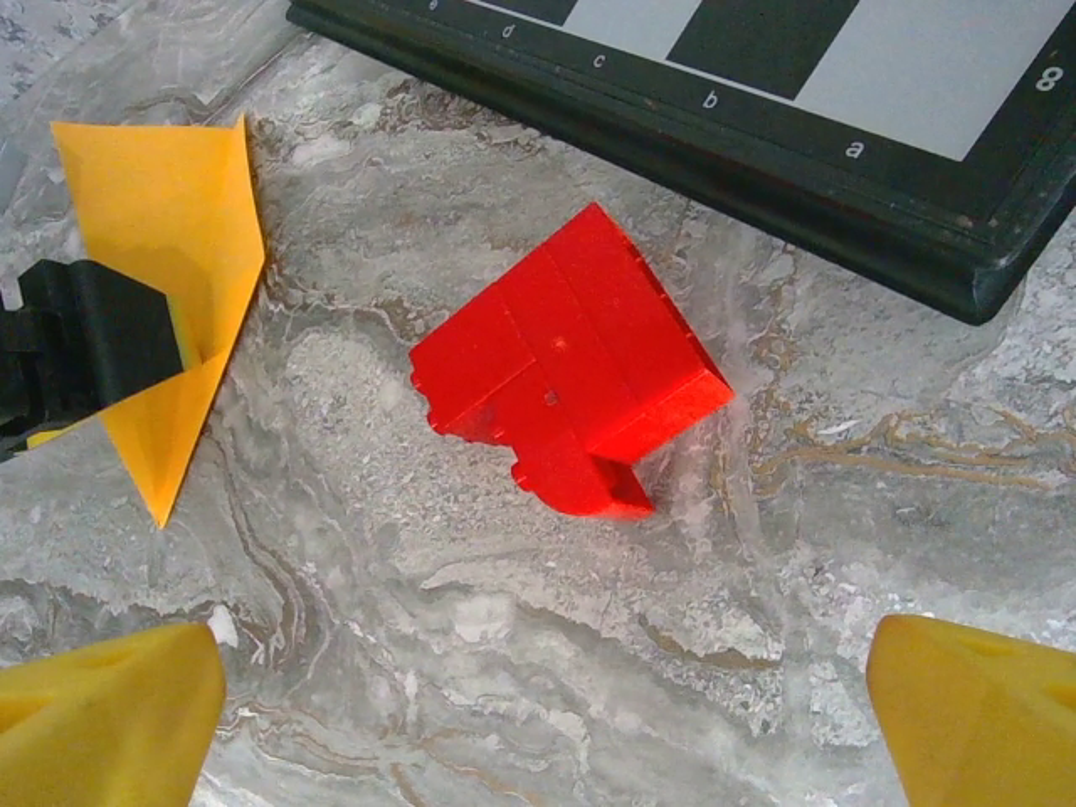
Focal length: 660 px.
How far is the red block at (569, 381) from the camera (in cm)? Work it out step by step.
Real size ≈ 6.9 cm
Edges: (492, 285), (634, 461)
Apparent size = √((634 − 492)² + (461 − 285)²) = 226 px
Distance from the camera = focal length × real size ÷ apparent size = 660 × 6.9 ÷ 226 = 20.2 cm
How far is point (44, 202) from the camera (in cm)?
44.7
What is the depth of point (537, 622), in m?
0.21
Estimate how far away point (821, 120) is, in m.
0.15
